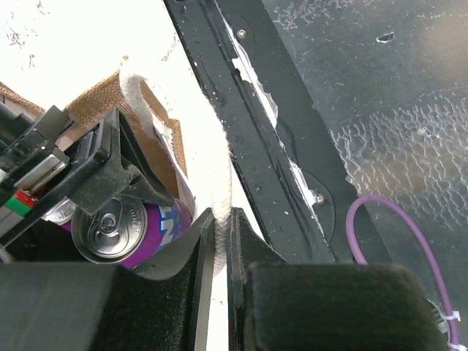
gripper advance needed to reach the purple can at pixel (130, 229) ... 16 millimetres.
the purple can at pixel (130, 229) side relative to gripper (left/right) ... Left.
